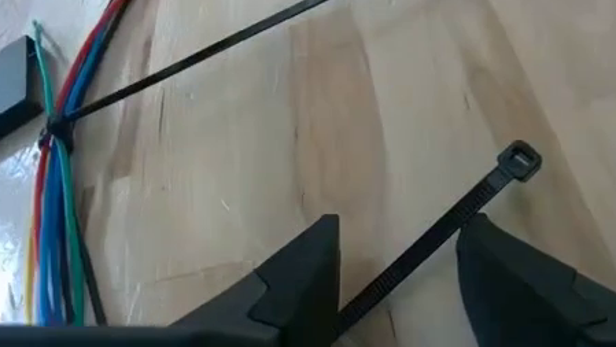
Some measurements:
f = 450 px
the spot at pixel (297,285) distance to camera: 7.0 cm
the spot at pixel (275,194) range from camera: 13.1 cm
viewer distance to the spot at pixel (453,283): 10.0 cm
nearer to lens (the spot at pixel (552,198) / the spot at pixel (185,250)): the spot at pixel (552,198)
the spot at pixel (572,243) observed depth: 9.3 cm
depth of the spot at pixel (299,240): 9.0 cm
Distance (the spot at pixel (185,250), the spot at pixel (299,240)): 5.7 cm
